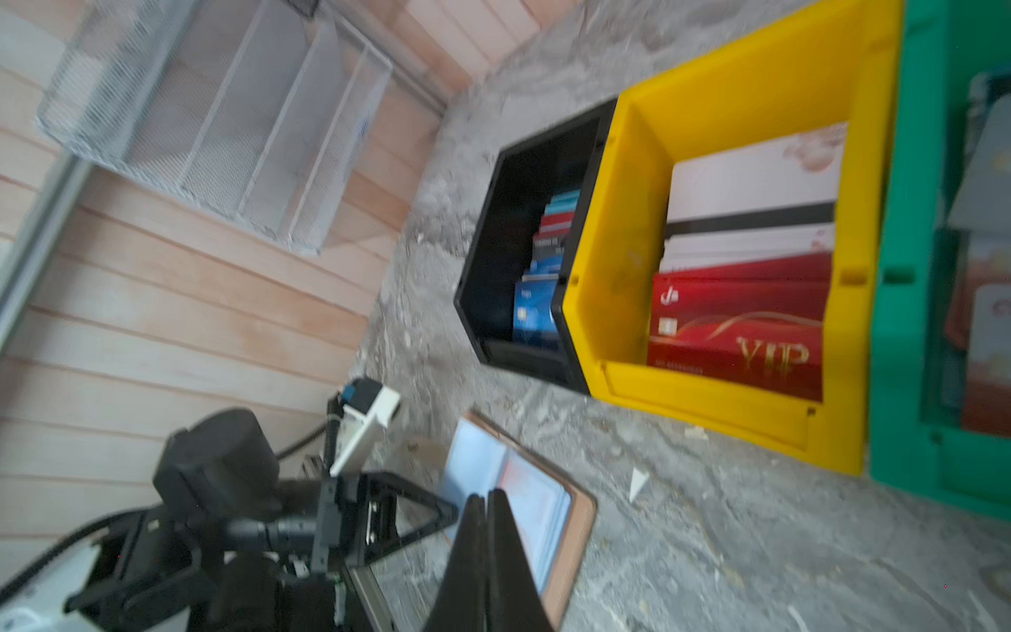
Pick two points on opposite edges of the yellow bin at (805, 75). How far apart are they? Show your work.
Physical size ≈ 18.4 cm
Edges: (709, 428), (743, 39)
Size in pixels = √((743 - 709)² + (428 - 39)²) = 390 px
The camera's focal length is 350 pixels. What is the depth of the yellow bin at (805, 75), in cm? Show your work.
Distance = focal length × physical size / size in pixels = 350 × 18.4 / 390 = 16.5 cm
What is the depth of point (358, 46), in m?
0.608
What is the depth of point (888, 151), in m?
0.126
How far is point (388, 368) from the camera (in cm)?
56.7
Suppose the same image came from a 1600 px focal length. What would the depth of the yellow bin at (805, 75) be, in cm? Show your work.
Distance = focal length × physical size / size in pixels = 1600 × 18.4 / 390 = 75.5 cm
